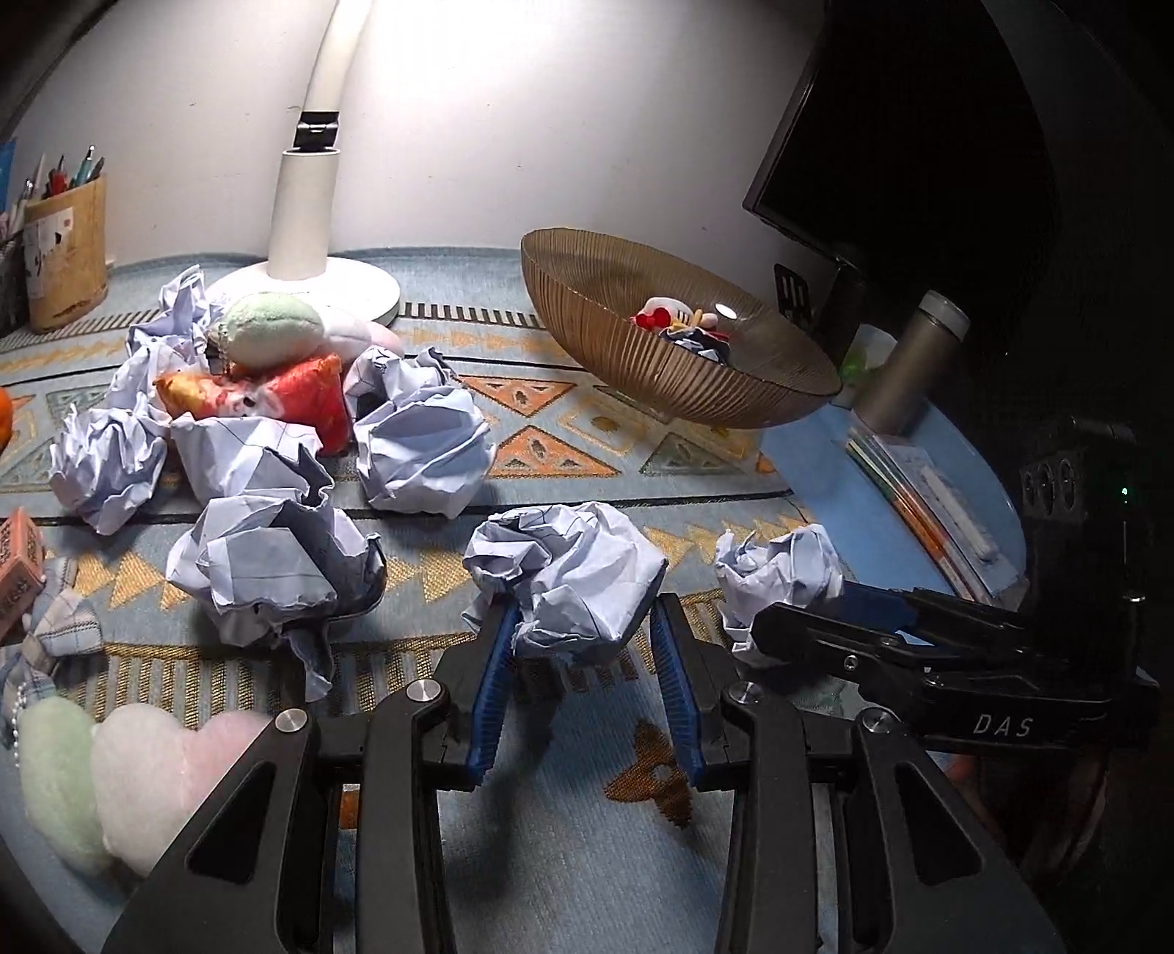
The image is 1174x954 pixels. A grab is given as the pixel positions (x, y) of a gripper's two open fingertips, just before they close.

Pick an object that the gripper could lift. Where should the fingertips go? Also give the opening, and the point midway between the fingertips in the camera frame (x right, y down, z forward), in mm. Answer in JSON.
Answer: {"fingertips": [[349, 505], [513, 454]], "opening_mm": 76, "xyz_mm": [-57, -5, 172]}

